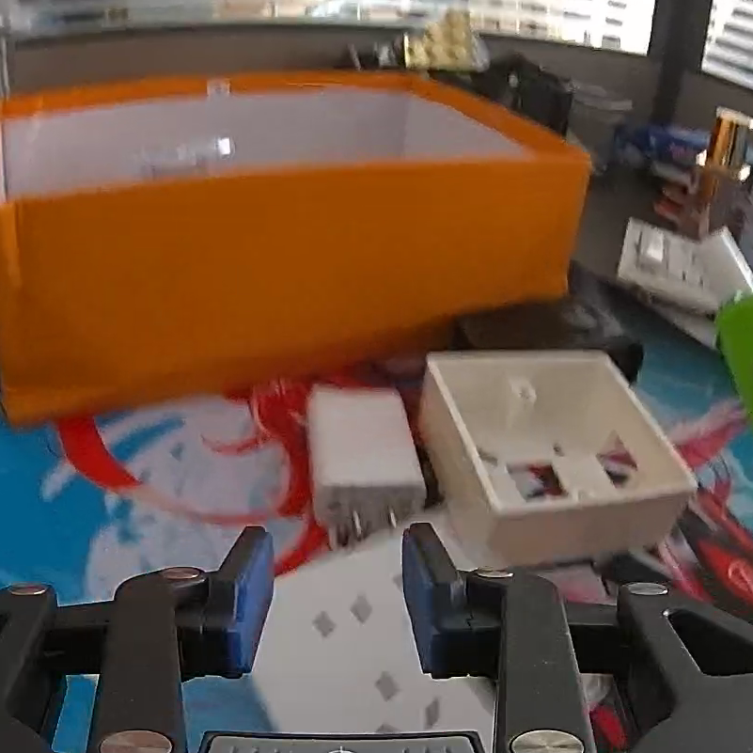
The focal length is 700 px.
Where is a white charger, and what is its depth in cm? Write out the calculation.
Pixel: (366, 468)
Edges: (311, 467), (419, 461)
Span in the image = sqrt((419 - 311)^2 + (467 - 461)^2) = 108 px
True span: about 3.9 cm
Distance from the camera = focal length * true span / span in the image = 700 * 3.9 / 108 = 25.3 cm
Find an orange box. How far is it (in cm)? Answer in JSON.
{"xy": [193, 234], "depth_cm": 25.8}
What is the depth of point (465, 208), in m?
0.300
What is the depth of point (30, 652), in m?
0.076
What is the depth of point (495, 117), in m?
0.394
